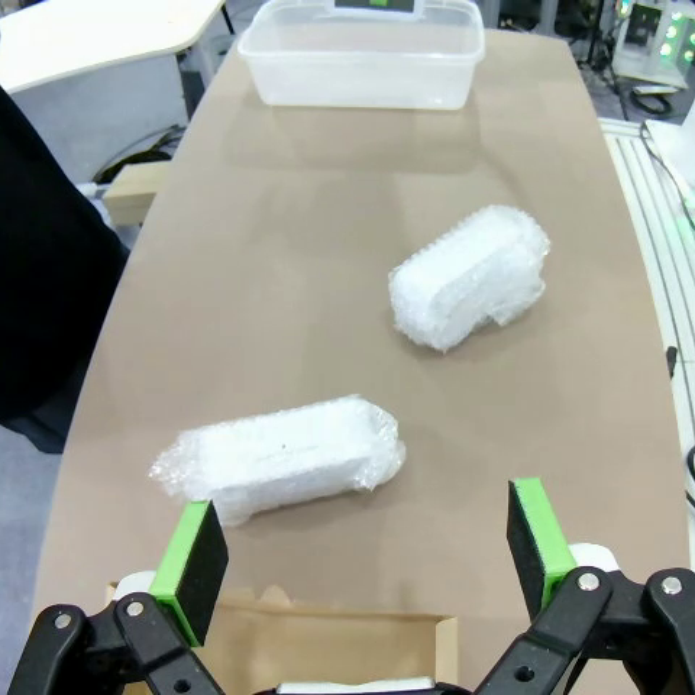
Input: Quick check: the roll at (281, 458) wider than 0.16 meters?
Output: No.
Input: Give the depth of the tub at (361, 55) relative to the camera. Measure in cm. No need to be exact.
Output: 58 centimeters or so.
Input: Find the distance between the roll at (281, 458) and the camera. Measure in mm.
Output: The roll at (281, 458) sits about 372 millimeters away.
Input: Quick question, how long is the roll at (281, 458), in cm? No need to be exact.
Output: Around 17 centimeters long.
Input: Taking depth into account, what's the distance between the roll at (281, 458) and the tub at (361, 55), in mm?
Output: Around 500 millimeters, point to point.
